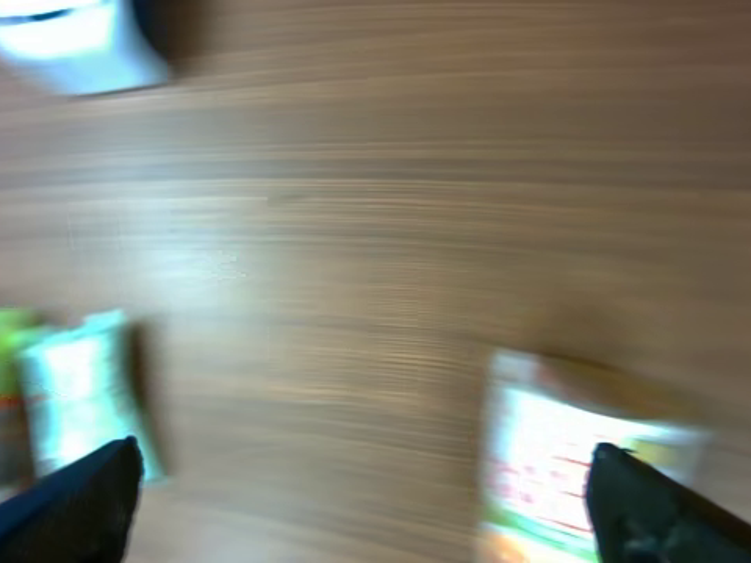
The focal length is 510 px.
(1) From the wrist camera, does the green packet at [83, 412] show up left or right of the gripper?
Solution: My answer: left.
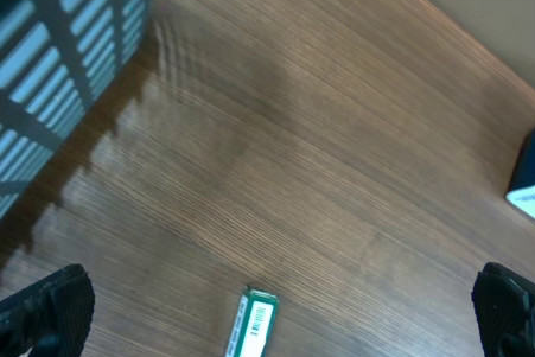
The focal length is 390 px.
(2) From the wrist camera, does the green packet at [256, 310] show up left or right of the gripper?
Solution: My answer: left.
